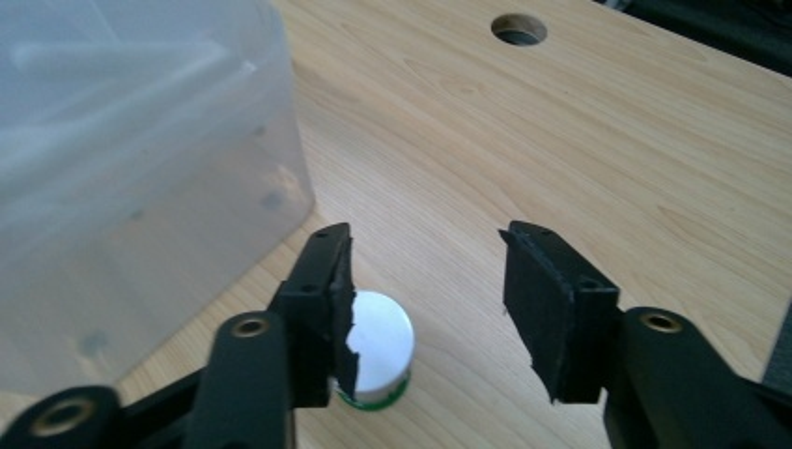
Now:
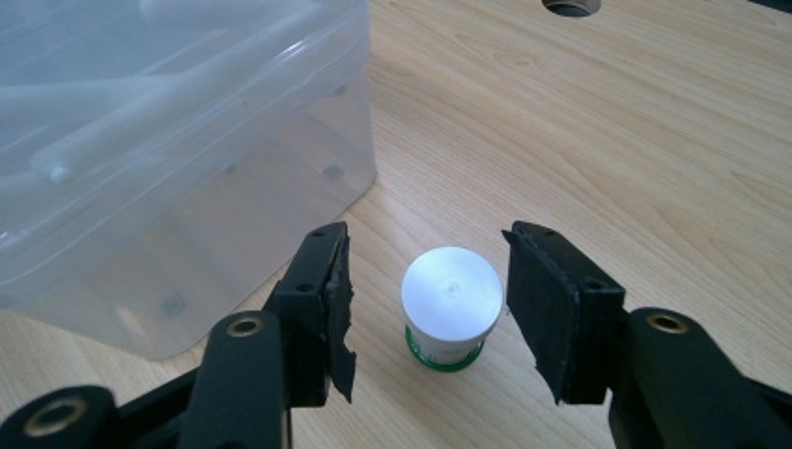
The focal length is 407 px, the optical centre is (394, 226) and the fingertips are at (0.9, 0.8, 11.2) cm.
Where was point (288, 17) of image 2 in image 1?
[195, 63]
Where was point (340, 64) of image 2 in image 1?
[258, 107]
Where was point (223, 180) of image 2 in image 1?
[131, 225]
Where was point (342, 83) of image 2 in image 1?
[261, 124]
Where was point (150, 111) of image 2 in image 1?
[35, 163]
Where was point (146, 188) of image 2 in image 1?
[37, 238]
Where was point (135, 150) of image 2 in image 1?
[20, 203]
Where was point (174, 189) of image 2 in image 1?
[72, 238]
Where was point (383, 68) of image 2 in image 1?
[329, 92]
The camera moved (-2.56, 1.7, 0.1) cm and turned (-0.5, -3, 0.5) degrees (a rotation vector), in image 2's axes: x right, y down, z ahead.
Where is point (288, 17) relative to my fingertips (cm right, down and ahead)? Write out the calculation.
Match in image 1: (195, 63)
Lens distortion: small
Corrected for the turn = (195, 63) rotated by (0.5, 3, -0.5) degrees = (219, 64)
Shift in x = 219 - 288 = -69 px
Pixels from centre = 219 - 394 = -175 px
Depth = (focal length × move right - pixels from centre × move ahead) / shift = (407 × (-2.56) - (-175) × 0.1) / (-69) = (-1041.92 - (-17.5)) / (-69) = -1024.42 / (-69) = 14.8 cm
Right of the camera = (x - centre x) × depth / focal length = (288 - 394) × 14.8 / 407 = -3.9 cm
Down from the camera = (y - centre y) × depth / focal length = (17 - 226) × 14.8 / 407 = -7.6 cm
From the fingertips = (right, down, depth) - fingertips = (-3.9, -7.6, 14.8) - (0.9, 0.8, 11.2) = (-4.8, -8.4, 3.6) cm
If I closed now, would that point be between the fingertips? no
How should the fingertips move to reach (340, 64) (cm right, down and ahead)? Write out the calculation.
Match in image 1: (258, 107)
Lens distortion: small
Corrected for the turn = (258, 107) rotated by (0.5, 3, -0.5) degrees = (280, 106)
Shift in x = 280 - 340 = -60 px
Pixels from centre = 280 - 394 = -114 px
Depth = (focal length × move right - pixels from centre × move ahead) / shift = (407 × (-2.56) - (-114) × 0.1) / (-60) = (-1041.92 - (-11.4)) / (-60) = -1030.52 / (-60) = 17.2 cm
Right of the camera = (x - centre x) × depth / focal length = (340 - 394) × 17.2 / 407 = -2.3 cm
Down from the camera = (y - centre y) × depth / focal length = (64 - 226) × 17.2 / 407 = -6.8 cm
From the fingertips = (right, down, depth) - fingertips = (-2.3, -6.8, 17.2) - (0.9, 0.8, 11.2) = (-3.2, -7.6, 6.0) cm
If I closed now, would that point be between the fingertips? no
